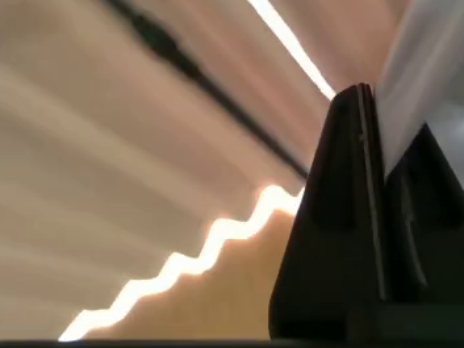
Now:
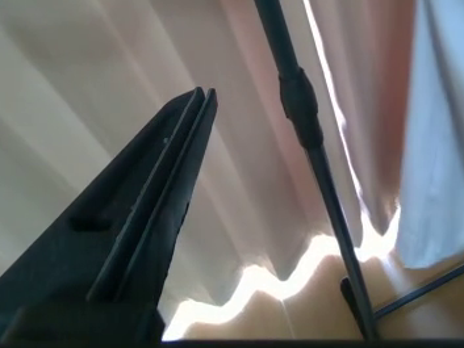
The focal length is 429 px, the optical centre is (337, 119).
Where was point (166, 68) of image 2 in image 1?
[108, 30]
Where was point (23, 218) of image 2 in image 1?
[46, 177]
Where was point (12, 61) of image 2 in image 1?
out of view
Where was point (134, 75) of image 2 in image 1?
[82, 43]
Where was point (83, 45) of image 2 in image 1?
[26, 27]
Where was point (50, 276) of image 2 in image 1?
on the gripper
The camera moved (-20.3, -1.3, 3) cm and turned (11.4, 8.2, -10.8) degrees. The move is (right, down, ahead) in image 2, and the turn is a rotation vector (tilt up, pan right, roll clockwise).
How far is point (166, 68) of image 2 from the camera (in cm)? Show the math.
In image 1: (108, 30)
Lens distortion: small
Corrected for the turn = (108, 30) rotated by (-11.4, -8.2, 10.8) degrees = (46, 63)
Shift in x = 46 - 166 = -120 px
Pixels from centre = 46 - 337 = -291 px
Depth = (focal length * move right - pixels from centre * move ahead) / shift = (429 * (-20.3) - (-291) * 3) / (-120) = (-8708.7 - (-873)) / (-120) = -7835.7 / (-120) = 65.3 cm
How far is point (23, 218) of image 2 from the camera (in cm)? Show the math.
In image 1: (46, 177)
Lens distortion: too large to triangulate
Depth by eye ~ 69.2 cm
